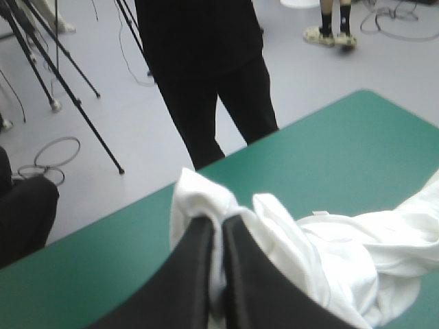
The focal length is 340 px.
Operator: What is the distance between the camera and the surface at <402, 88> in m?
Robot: 2.23 meters
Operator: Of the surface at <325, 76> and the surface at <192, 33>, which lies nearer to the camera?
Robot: The surface at <192, 33>
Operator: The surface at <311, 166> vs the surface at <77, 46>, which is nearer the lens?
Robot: The surface at <311, 166>
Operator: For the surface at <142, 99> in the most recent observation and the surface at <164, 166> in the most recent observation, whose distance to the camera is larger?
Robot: The surface at <142, 99> in the most recent observation
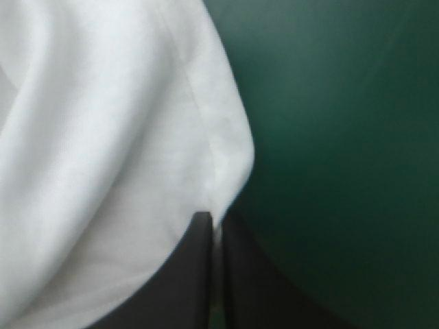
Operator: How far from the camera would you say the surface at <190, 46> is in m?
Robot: 0.11 meters
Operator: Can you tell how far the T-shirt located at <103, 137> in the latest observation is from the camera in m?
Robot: 0.11 meters
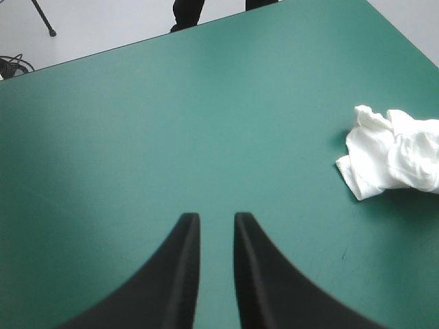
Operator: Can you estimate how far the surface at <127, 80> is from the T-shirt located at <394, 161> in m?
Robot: 0.47 meters
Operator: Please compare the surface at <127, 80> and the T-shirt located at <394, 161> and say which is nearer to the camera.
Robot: The T-shirt located at <394, 161>
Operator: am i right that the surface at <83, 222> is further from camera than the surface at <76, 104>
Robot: Nope
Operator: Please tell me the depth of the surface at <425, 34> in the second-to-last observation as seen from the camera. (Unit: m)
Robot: 0.11 meters
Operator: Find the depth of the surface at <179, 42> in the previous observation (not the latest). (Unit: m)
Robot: 0.11 meters
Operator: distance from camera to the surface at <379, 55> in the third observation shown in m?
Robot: 0.72 meters
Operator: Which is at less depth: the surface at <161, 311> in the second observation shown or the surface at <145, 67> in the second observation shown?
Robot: The surface at <161, 311> in the second observation shown
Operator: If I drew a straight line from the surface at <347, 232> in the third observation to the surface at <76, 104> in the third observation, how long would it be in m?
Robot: 0.48 meters
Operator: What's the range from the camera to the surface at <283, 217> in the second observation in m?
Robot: 0.12 meters
